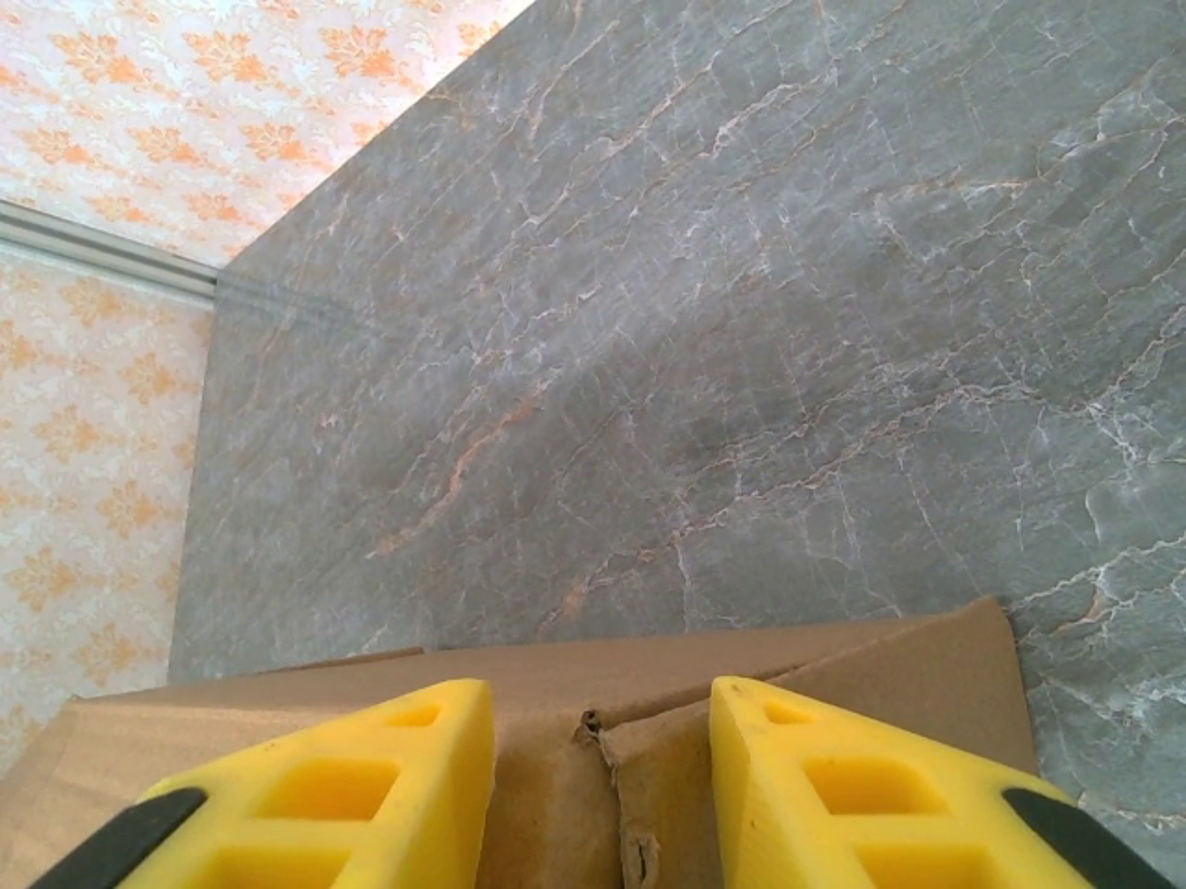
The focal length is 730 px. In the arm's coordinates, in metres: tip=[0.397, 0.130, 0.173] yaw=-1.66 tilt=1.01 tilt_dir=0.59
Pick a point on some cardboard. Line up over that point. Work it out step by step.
Cardboard: at (890, 667)
Going straight down, the gripper lands at: (603, 710)
Error right in the image ≈ 0.007 m
Error up in the image ≈ 0.004 m
Image right, in the arm's axes = (cos(yaw), sin(yaw)) = (cos(-1.66), sin(-1.66)) = (-0.089, -0.996)
Image up, in the arm's axes = (-sin(yaw), cos(yaw)) = (0.996, -0.089)
Move = error right × image right + error up × image up = 0.007 × (-0.089, -0.996) + 0.004 × (0.996, -0.089) = (0.003, -0.007) m
Goal = tip + move = (0.397, 0.130) + (0.003, -0.007) = (0.400, 0.123) m
Length of the move = √(0.003² + (-0.007)²) = 0.008 m
Lined up before moving (within 0.02 m)? 0.008 < 0.02, so yes
